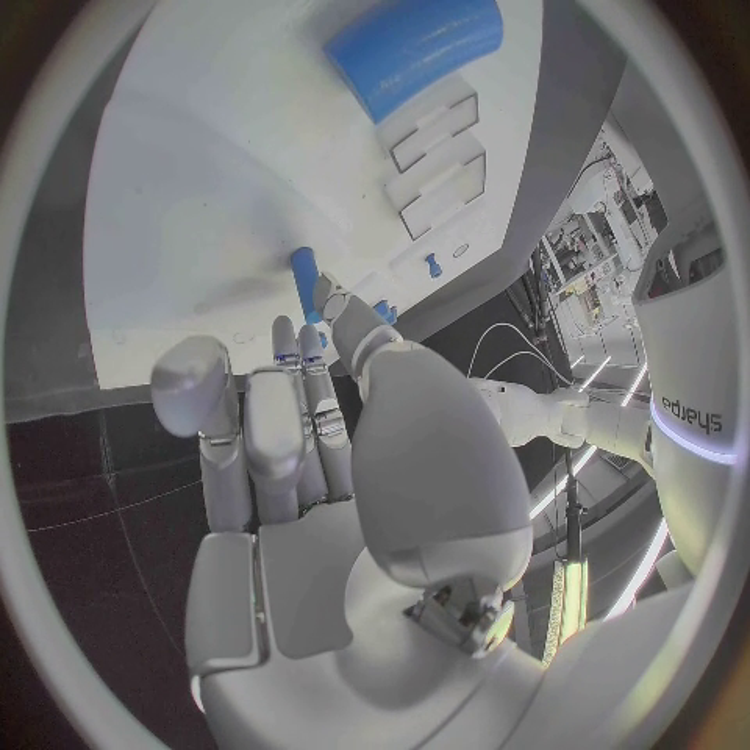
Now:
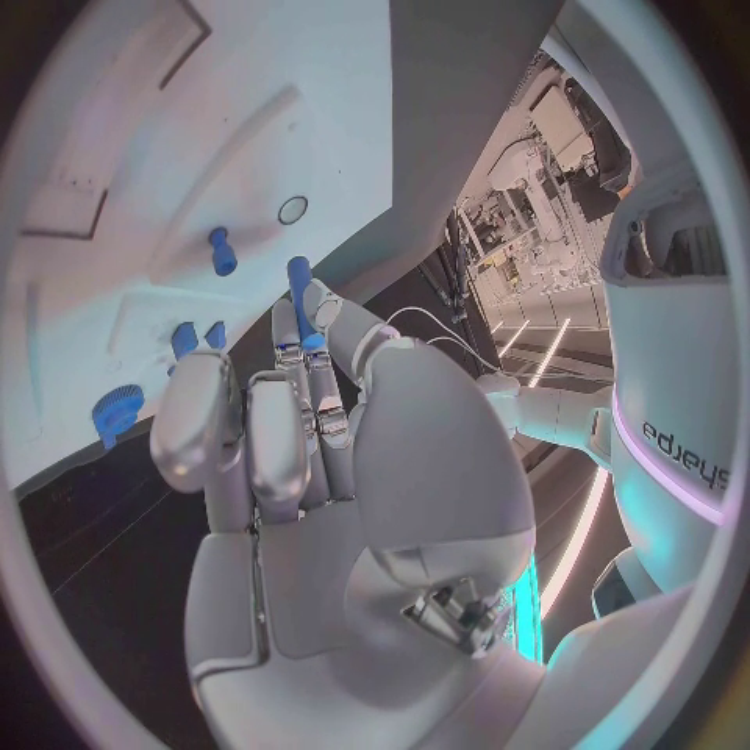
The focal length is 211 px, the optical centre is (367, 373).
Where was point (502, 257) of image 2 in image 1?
[583, 284]
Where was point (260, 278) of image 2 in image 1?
[422, 285]
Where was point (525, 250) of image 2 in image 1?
[607, 279]
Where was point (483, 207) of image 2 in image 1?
[564, 230]
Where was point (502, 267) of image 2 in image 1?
[583, 296]
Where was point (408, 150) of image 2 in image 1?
[513, 218]
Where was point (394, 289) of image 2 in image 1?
[485, 309]
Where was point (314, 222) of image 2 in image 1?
[460, 257]
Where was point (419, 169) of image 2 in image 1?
[518, 226]
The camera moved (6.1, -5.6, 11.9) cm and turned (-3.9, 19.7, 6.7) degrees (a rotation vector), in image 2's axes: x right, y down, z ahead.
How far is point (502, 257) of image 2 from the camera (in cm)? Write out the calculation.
Same point in image 1: (583, 284)
Lens distortion: too large to triangulate
Estimated depth: about 247.4 cm
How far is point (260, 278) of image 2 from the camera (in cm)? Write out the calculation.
Same point in image 1: (422, 285)
Lens distortion: too large to triangulate
Estimated depth: about 16.7 cm
